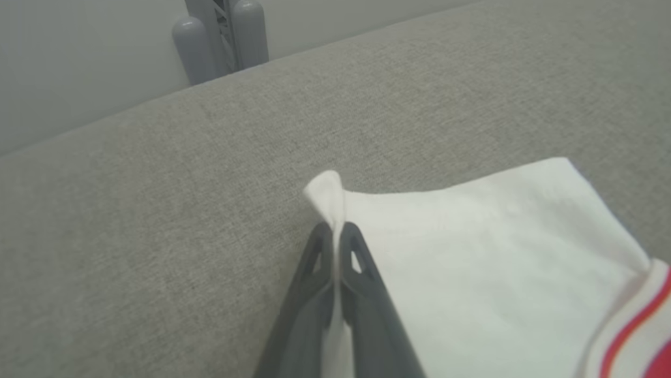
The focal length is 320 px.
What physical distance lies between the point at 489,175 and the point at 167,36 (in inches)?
15.72

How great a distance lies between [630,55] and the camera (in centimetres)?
22.1

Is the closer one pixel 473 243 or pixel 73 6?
pixel 473 243

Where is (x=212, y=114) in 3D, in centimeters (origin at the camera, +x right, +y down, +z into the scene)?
(-5.7, -3.5, 15.1)

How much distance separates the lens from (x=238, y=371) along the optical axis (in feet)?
0.30

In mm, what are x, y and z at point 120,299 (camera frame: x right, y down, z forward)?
(-69, 35, 100)

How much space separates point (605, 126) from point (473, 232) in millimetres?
119

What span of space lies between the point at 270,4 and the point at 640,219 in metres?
0.45

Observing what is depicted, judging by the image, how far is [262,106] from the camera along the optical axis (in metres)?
0.16

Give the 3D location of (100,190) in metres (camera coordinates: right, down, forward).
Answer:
(-0.090, 0.000, 0.123)

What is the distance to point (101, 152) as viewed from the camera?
13.5 cm

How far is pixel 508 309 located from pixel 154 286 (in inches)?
4.62

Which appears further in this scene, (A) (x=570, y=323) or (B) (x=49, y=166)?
(B) (x=49, y=166)

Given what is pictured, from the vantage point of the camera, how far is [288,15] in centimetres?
46.0

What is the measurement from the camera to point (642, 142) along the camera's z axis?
0.17m

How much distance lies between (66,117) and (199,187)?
0.38m

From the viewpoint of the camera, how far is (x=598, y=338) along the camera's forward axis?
94 millimetres

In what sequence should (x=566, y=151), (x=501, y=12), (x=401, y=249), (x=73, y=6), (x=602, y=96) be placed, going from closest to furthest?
(x=401, y=249)
(x=566, y=151)
(x=602, y=96)
(x=501, y=12)
(x=73, y=6)

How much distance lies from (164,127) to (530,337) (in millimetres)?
165

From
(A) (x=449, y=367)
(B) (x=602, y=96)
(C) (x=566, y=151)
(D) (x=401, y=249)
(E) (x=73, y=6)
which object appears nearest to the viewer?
(A) (x=449, y=367)

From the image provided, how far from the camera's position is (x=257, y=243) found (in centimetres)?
11.4

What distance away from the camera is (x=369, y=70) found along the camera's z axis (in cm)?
17.9

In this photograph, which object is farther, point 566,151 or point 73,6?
point 73,6
